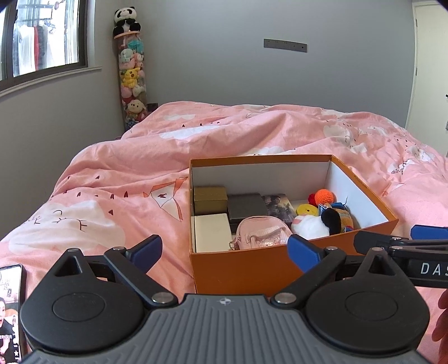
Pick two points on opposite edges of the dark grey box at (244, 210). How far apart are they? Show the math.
Actual size ≈ 7.5 cm
Endpoints: (227, 215), (266, 205)
Size in pixels = √((266 − 227)² + (215 − 205)²) = 40 px
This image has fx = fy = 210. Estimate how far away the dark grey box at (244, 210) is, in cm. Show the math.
Depth = focal length × actual size / size in pixels = 210 × 7.5 / 40 = 39.4 cm
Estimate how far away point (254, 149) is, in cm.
57.7
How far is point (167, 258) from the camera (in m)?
0.303
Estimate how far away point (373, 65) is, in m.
1.516
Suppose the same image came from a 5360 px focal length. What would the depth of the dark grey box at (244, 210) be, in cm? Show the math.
Depth = focal length × actual size / size in pixels = 5360 × 7.5 / 40 = 1005.0 cm
